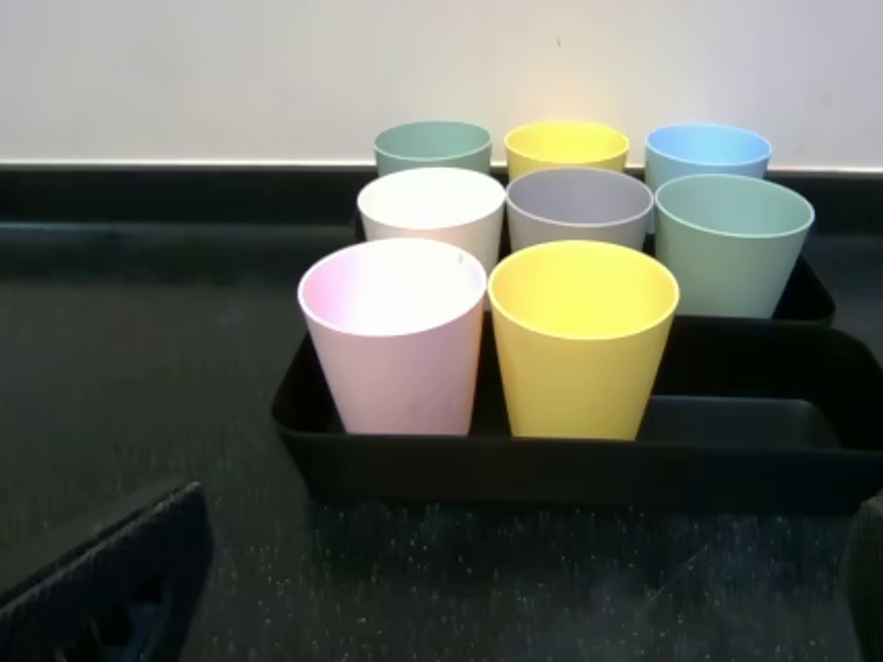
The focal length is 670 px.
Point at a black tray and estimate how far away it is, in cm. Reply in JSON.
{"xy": [780, 429], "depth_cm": 32.9}
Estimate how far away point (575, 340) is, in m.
0.245
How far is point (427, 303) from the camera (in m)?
0.308
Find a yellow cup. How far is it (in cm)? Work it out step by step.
Location: (582, 294)
Edges: (584, 241), (584, 437)
Span in pixels = 437 − 241 = 196 px
Real span ≈ 8.9 cm
Depth = focal length × real span / span in pixels = 670 × 8.9 / 196 = 30.4 cm
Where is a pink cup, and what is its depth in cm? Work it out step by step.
Location: (393, 290)
Edges: (391, 241), (391, 433)
Span in pixels = 433 − 241 = 192 px
Real span ≈ 8.5 cm
Depth = focal length × real span / span in pixels = 670 × 8.5 / 192 = 29.7 cm
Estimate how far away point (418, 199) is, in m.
0.377
